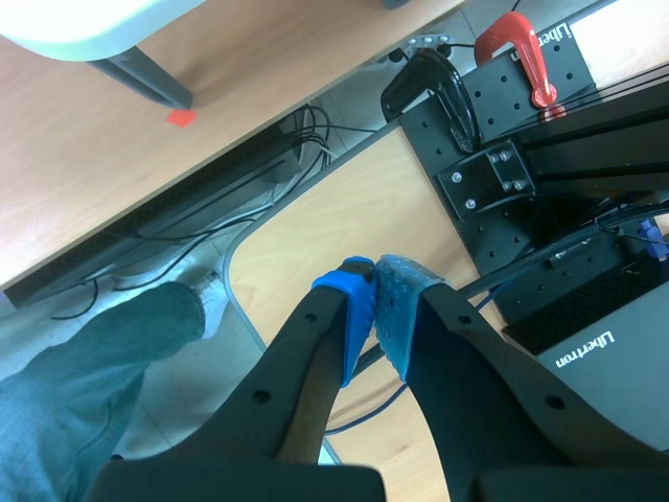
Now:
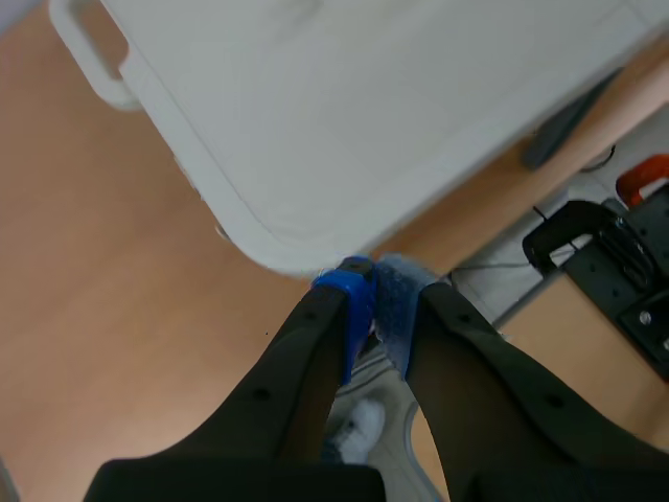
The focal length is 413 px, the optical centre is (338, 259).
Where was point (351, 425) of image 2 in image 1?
[214, 274]
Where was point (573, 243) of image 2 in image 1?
[418, 96]
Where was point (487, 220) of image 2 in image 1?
[336, 56]
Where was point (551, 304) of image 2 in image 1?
[380, 156]
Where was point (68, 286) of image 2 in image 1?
out of view
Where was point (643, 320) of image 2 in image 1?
[454, 179]
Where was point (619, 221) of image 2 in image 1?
[455, 75]
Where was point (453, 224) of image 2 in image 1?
[299, 55]
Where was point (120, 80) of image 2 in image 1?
out of view
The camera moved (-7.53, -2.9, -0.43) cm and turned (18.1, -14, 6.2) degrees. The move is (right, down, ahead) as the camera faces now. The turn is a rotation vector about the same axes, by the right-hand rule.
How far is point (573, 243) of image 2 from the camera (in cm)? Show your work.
Same point in image 1: (418, 96)
Lens distortion: small
Corrected for the turn = (418, 96) rotated by (-18.1, 14, -6.2) degrees = (508, 215)
Shift in x = 508 - 573 = -65 px
Pixels from centre = 508 - 338 = 170 px
Depth = (focal length · move right - pixels from centre · move ahead) / shift = (413 · (-7.53) - 170 · (-0.43)) / (-65) = (-3109.89 - (-73.1)) / (-65) = -3036.79 / (-65) = 46.7 cm
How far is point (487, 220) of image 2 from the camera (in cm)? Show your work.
Same point in image 1: (336, 56)
Lens distortion: small
Corrected for the turn = (336, 56) rotated by (-18.1, 14, -6.2) degrees = (421, 194)
Shift in x = 421 - 487 = -66 px
Pixels from centre = 421 - 338 = 83 px
Depth = (focal length · move right - pixels from centre · move ahead) / shift = (413 · (-7.53) - 83 · (-0.43)) / (-66) = (-3109.89 - (-35.69)) / (-66) = -3074.2 / (-66) = 46.6 cm
